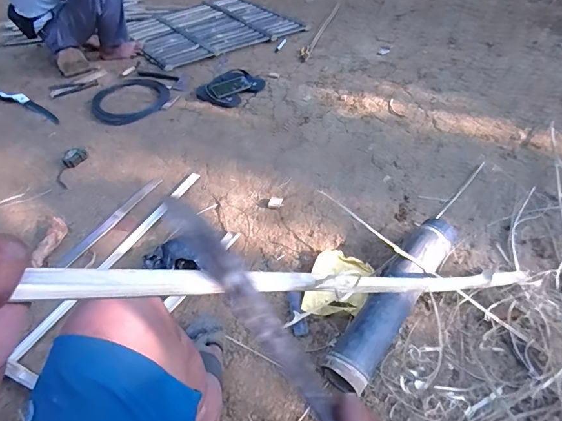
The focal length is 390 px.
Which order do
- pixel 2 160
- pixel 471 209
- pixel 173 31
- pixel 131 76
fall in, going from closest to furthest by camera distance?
1. pixel 471 209
2. pixel 2 160
3. pixel 131 76
4. pixel 173 31

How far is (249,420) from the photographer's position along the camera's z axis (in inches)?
31.92

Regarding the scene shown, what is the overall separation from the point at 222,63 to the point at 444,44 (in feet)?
3.64

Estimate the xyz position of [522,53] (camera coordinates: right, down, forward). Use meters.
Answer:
(1.133, -0.738, 1.827)

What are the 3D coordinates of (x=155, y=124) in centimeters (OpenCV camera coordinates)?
(-51.3, -35.2, 157.1)

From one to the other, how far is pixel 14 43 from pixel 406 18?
2300mm

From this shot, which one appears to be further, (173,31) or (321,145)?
(173,31)

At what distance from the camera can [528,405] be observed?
77.9 centimetres

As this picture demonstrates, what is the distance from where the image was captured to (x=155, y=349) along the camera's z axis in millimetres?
444

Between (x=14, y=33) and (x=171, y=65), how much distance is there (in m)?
1.17

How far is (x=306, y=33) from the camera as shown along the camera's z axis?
6.993 feet

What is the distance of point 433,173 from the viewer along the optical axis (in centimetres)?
125.9

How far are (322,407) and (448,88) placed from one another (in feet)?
5.30

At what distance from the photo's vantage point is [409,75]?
1.75m

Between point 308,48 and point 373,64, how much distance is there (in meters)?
0.37

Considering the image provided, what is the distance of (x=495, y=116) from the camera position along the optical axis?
1.47 meters

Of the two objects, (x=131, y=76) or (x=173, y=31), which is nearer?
(x=131, y=76)

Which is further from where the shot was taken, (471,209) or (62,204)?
(62,204)

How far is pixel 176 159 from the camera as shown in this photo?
1409mm

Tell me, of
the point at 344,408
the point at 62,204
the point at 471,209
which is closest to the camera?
the point at 344,408

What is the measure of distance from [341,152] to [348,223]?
345 millimetres

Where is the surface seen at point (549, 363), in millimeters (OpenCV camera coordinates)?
(548, 313, 810)

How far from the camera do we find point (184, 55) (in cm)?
198.8
